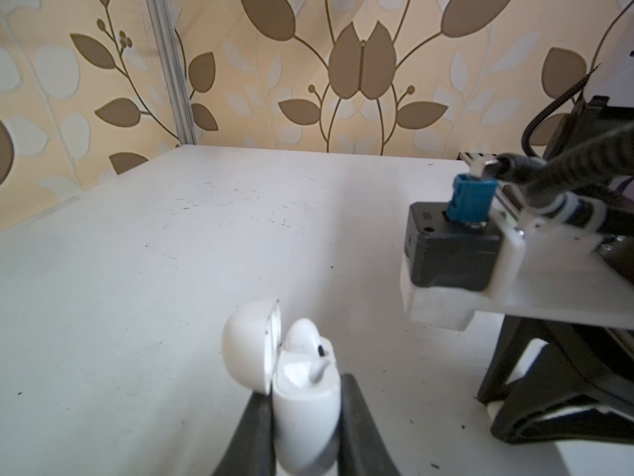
The point at (x=368, y=198) lies at a distance from the white case near (x=306, y=411) of about 39.5 cm.
The point at (x=417, y=30) and the point at (x=192, y=438) sit about 71.8 cm from each other.
Weighing the point at (x=192, y=438) against the white case near (x=306, y=411) for camera distance, the nearer is the white case near (x=306, y=411).
The point at (x=442, y=367) lies at roughly 20.6 cm from the camera.
Of the point at (x=417, y=30) and the point at (x=62, y=293), the camera is farther from the point at (x=417, y=30).
The estimated depth of the point at (x=207, y=393) from the camera is 18.5 cm.
